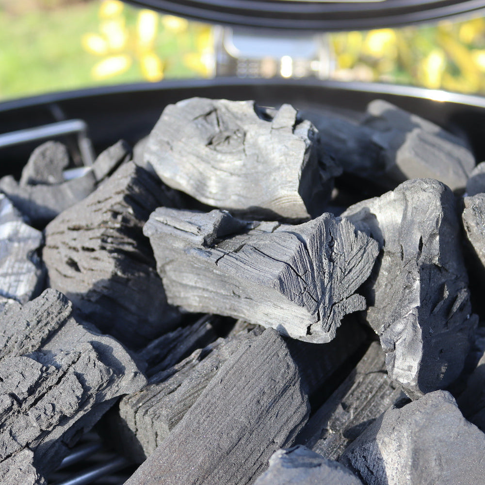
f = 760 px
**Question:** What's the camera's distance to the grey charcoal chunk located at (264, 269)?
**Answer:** The depth of the grey charcoal chunk located at (264, 269) is 29.5cm.

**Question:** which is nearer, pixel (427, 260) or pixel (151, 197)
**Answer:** In this photo, of pixel (427, 260) and pixel (151, 197), the one closer to the camera is pixel (427, 260).

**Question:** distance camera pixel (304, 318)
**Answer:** From where the picture was taken, pixel (304, 318) is about 30.0cm away.

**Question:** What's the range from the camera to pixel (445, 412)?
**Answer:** The camera is separated from pixel (445, 412) by 27.6cm.

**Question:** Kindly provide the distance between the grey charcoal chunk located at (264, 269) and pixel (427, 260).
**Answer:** The grey charcoal chunk located at (264, 269) and pixel (427, 260) are 6.6cm apart.

